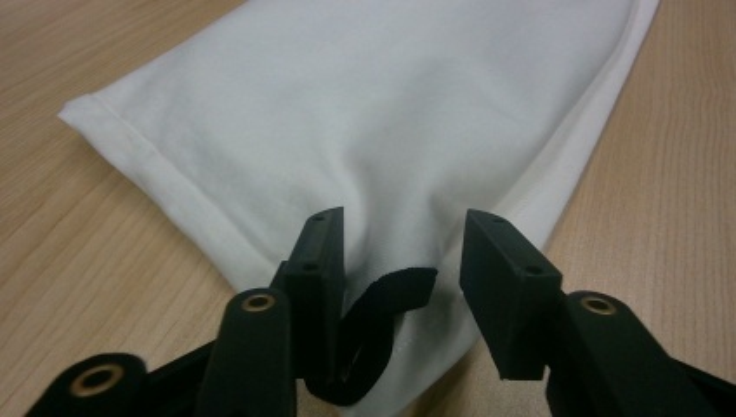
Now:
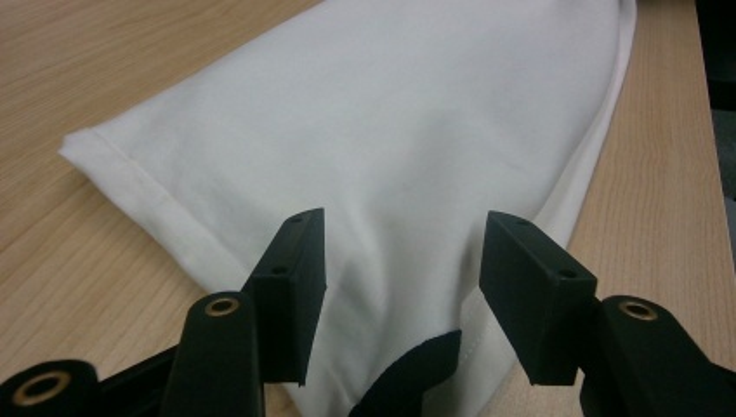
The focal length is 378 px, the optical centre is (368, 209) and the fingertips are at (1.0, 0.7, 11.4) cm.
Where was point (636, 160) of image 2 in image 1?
[693, 99]
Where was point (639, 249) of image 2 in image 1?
[704, 192]
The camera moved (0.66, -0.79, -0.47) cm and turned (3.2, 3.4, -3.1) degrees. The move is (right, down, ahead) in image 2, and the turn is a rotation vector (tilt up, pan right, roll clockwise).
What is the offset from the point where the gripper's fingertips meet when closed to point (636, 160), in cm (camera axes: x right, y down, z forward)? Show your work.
Same point in image 1: (693, 99)
Lens distortion: small
Corrected for the turn = (693, 99) rotated by (-3.2, -3.4, 3.1) degrees = (657, 142)
Parallax in x = 657 - 636 = 21 px
Pixels from centre = 657 - 368 = 289 px
Depth = (focal length · move right - pixels from centre · move ahead) / parallax = (378 · 0.66 - 289 · (-0.47)) / 21 = (249.48 - (-135.83)) / 21 = 385.31 / 21 = 18.3 cm
Right of the camera = (x - centre x) · depth / focal length = (636 - 368) · 18.3 / 378 = 13.0 cm
Down from the camera = (y - centre y) · depth / focal length = (160 - 209) · 18.3 / 378 = -2.4 cm
Offset = (right, down, depth) - fingertips = (13.0, -2.4, 18.3) - (1.0, 0.7, 11.4) = (12.0, -3.1, 6.9) cm
Between the fingers? no
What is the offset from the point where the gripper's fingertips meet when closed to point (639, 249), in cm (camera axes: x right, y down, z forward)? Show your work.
Same point in image 1: (704, 192)
Lens distortion: small
Corrected for the turn = (704, 192) rotated by (-3.2, -3.4, 3.1) degrees = (666, 230)
Parallax in x = 666 - 639 = 27 px
Pixels from centre = 666 - 368 = 298 px
Depth = (focal length · move right - pixels from centre · move ahead) / parallax = (378 · 0.66 - 298 · (-0.47)) / 27 = (249.48 - (-140.06)) / 27 = 389.54 / 27 = 14.4 cm
Right of the camera ≈ 10.5 cm
Down from the camera ≈ 1.5 cm
Offset = (right, down, depth) - fingertips = (10.5, 1.5, 14.4) - (1.0, 0.7, 11.4) = (9.5, 0.8, 3.0) cm
Between the fingers? no
